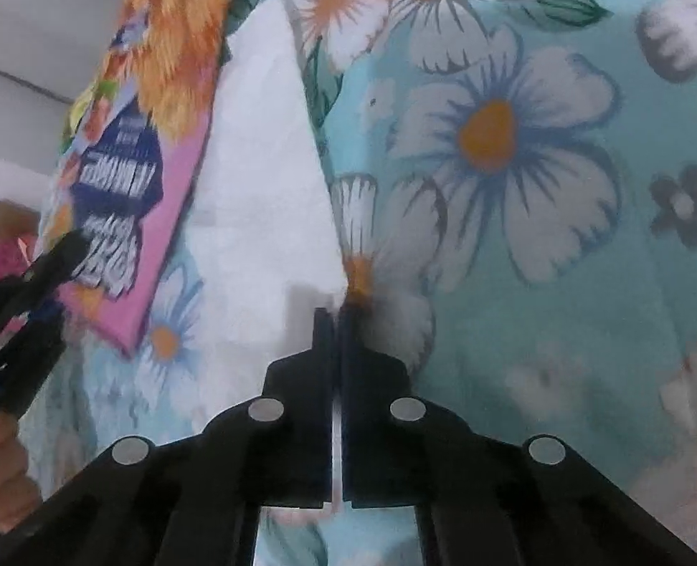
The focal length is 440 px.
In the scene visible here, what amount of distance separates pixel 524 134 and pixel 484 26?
0.123 feet

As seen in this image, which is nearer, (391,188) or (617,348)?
(617,348)

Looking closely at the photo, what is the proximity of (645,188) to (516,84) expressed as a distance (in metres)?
0.043

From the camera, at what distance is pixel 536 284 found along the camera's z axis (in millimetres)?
92

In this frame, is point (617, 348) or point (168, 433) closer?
point (617, 348)

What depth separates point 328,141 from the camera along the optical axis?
13.6 cm

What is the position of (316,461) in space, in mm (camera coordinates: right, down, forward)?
(-6, 33, 78)

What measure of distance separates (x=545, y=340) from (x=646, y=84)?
0.063 m

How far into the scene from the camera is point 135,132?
0.640 feet

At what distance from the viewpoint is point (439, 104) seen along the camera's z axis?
11.3 centimetres

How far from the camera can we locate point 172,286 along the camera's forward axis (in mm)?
178

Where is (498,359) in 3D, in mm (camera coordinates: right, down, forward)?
(33, 18, 94)

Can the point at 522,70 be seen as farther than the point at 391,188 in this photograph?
No

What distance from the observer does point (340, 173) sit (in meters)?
0.131

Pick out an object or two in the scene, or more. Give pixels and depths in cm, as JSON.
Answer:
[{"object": "flowery counter", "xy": [581, 145], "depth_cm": 8.8}, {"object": "white tissue", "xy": [266, 175], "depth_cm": 14.9}]

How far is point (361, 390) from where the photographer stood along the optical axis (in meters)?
0.093

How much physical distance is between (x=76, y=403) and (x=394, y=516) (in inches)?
8.83

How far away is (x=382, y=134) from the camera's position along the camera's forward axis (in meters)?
0.123
